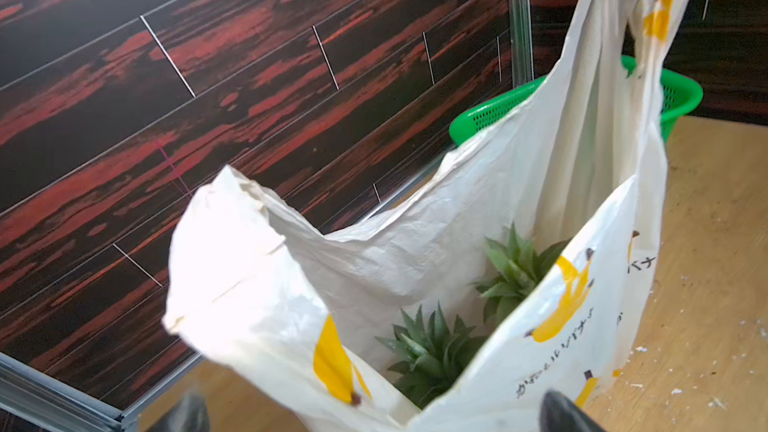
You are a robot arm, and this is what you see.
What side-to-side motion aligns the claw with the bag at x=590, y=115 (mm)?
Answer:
right by 150 millimetres
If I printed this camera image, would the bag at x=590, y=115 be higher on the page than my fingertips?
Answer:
yes
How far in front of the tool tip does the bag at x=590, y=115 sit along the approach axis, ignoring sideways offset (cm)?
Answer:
17.1 centimetres
